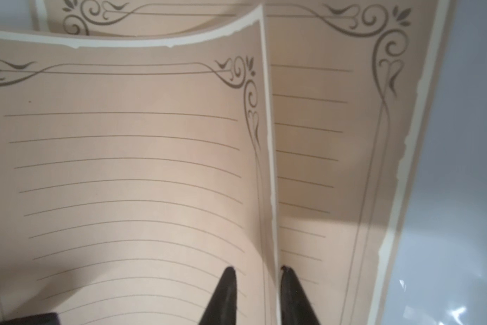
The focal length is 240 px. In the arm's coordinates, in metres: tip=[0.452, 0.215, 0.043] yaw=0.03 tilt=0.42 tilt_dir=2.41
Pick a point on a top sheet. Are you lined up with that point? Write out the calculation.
Top sheet: at (132, 167)
Spot straight below the gripper: (274, 240)
Offset right in the picture ~ -0.072 m
Offset up in the picture ~ 0.033 m
Picture right, in the arm's axes = (cos(yaw), sin(yaw)) = (cos(0.03), sin(0.03)) = (1.000, 0.030)
Picture up, in the arm's axes = (-sin(yaw), cos(yaw)) = (-0.030, 1.000)
Move = offset right * picture right + offset up * picture up = -0.072 * (1.000, 0.030) + 0.033 * (-0.030, 1.000) = (-0.073, 0.031) m
Goal = tip + move = (0.452, 0.215) + (-0.073, 0.031) = (0.379, 0.246) m
Length of the move = sqrt((-0.073)**2 + 0.031**2) = 0.079 m
Lined up (within 0.02 m)? 0.079 >= 0.02, so no
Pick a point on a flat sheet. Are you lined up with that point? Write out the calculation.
Flat sheet: at (339, 112)
Spot straight below the gripper: (274, 240)
Offset right in the picture ~ 0.028 m
Offset up in the picture ~ 0.060 m
Picture right, in the arm's axes = (cos(yaw), sin(yaw)) = (cos(0.03), sin(0.03)) = (1.000, 0.030)
Picture up, in the arm's axes = (-sin(yaw), cos(yaw)) = (-0.030, 1.000)
Move = offset right * picture right + offset up * picture up = 0.028 * (1.000, 0.030) + 0.060 * (-0.030, 1.000) = (0.026, 0.061) m
Goal = tip + move = (0.452, 0.215) + (0.026, 0.061) = (0.478, 0.276) m
Length of the move = sqrt(0.026**2 + 0.061**2) = 0.066 m
Lined up (within 0.02 m)? 0.066 >= 0.02, so no
